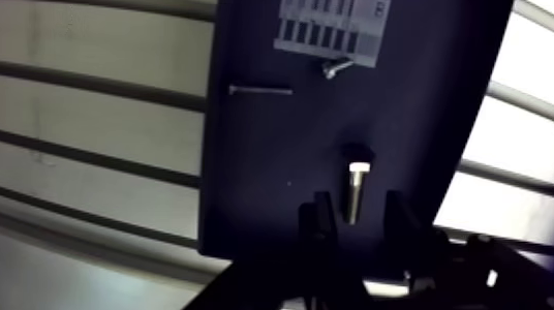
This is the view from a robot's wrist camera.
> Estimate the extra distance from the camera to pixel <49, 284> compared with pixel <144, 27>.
0.085 m
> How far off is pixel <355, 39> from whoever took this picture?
0.182 m
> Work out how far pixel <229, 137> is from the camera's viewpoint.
0.211 m
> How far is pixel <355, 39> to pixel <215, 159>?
0.096 m
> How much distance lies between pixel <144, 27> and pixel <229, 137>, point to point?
0.075 m
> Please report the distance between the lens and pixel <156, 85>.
0.205 m
